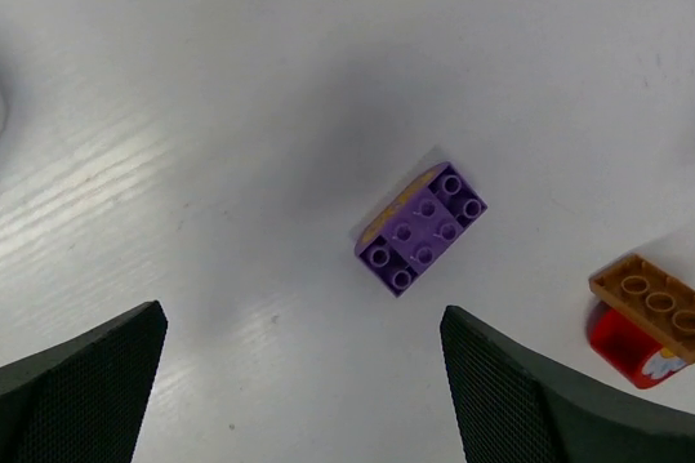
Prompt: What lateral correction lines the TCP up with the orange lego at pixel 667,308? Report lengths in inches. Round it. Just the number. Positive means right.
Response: 7

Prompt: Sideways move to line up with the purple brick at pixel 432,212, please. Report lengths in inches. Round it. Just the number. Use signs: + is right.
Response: 2

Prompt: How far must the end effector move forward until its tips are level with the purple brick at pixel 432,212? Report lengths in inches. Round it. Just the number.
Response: 3

